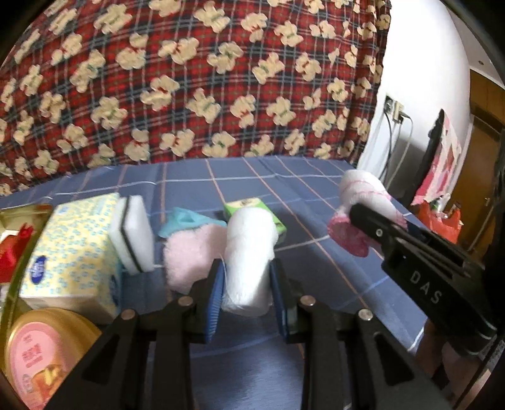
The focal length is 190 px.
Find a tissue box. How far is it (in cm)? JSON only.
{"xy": [88, 278], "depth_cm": 9.3}
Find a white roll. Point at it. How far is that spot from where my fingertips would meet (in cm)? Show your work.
Where the fingertips would meet: pixel (246, 266), depth ≈ 13.1 cm
White roll: pixel (253, 235), depth ≈ 12.9 cm
Forward = object depth − fingertip depth = 12.9 − 13.1 = -0.2 cm
Right of the fingertips ≈ 0.4 cm
Down from the fingertips ≈ -2.1 cm
Total distance = √(forward² + right² + down²) = √((-0.2)² + 0.4² + (-2.1)²) = 2.1 cm
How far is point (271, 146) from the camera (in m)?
0.468
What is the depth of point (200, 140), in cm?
39.8
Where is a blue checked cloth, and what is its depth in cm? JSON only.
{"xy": [246, 369], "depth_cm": 10.8}
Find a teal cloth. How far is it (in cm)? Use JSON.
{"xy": [181, 219], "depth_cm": 18.2}
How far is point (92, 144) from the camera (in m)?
0.284
